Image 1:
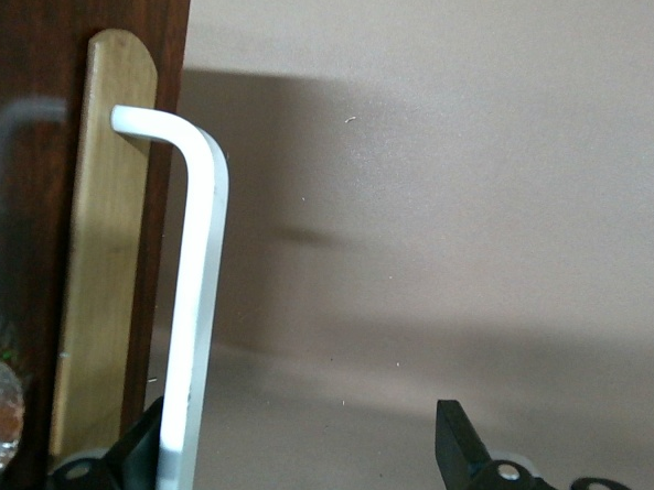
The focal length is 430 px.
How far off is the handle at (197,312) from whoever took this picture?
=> The camera is 11.3 centimeters from the handle at (197,312).
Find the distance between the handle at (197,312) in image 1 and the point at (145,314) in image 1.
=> I'd say 5.2 centimeters.
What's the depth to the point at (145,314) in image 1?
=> Estimated at 15.4 centimeters.
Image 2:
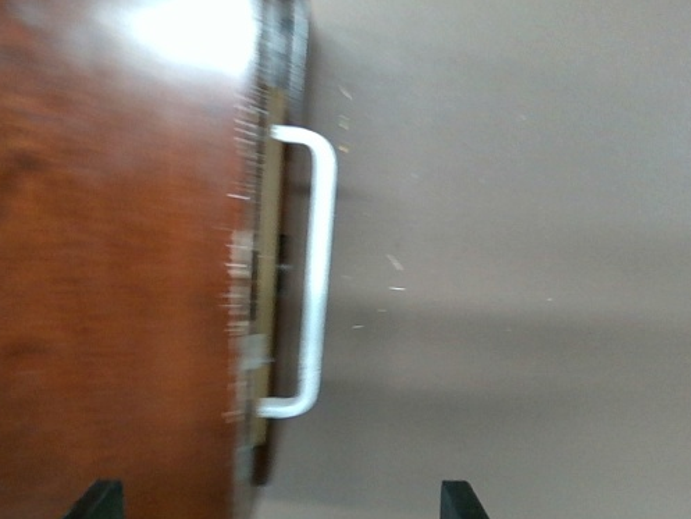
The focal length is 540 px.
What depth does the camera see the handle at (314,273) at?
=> It's about 33.2 centimeters away.
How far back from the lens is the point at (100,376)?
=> 25.4 centimeters, roughly.
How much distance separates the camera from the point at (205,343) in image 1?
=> Somewhere near 11.9 centimeters.
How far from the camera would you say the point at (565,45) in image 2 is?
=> It's roughly 42.8 centimeters from the lens.
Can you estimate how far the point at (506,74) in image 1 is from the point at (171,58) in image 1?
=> My estimate is 18.2 centimeters.
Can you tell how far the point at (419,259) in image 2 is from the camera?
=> It's about 45.6 centimeters away.
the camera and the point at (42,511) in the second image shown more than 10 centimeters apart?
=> yes
